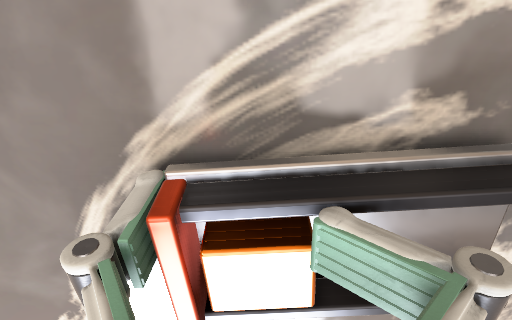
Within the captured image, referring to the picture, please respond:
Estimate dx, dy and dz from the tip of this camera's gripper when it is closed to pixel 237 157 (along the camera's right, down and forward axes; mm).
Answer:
(-12, -18, 2)

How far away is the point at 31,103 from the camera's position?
0.124 metres

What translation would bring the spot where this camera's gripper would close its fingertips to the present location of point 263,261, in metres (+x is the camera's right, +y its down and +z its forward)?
(0.000, 0.022, -0.020)

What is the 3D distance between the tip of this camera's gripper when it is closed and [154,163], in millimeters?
52

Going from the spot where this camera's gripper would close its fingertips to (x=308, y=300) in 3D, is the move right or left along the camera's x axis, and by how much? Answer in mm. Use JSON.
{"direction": "right", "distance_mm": 19}

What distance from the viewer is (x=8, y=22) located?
109 millimetres

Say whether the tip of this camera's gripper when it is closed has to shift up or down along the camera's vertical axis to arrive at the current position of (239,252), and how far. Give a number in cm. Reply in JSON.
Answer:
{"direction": "down", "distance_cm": 1.8}

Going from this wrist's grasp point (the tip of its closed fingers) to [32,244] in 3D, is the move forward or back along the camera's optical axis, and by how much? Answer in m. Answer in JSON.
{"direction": "forward", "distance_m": 0.027}

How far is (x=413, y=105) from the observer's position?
125 millimetres

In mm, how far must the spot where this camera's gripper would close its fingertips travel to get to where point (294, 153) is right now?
24

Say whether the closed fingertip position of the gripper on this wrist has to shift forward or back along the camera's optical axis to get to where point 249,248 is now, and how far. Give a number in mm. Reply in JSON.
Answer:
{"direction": "back", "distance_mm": 21}

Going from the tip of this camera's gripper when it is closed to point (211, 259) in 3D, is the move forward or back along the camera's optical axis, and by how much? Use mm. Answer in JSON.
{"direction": "back", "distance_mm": 20}

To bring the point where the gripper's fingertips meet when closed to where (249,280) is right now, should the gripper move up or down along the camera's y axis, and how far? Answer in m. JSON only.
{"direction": "down", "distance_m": 0.032}

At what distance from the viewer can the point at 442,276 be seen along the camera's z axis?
82 millimetres

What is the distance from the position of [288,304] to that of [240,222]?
0.040m

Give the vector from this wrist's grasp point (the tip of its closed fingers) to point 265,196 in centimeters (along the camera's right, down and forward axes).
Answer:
(0.0, -0.3, -2.2)

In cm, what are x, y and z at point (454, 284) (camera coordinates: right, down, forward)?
(5.2, 3.3, 7.9)

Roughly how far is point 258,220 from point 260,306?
0.121ft

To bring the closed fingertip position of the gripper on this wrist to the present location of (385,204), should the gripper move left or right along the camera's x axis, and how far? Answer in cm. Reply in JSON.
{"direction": "right", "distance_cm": 4.4}

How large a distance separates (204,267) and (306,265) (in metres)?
0.040
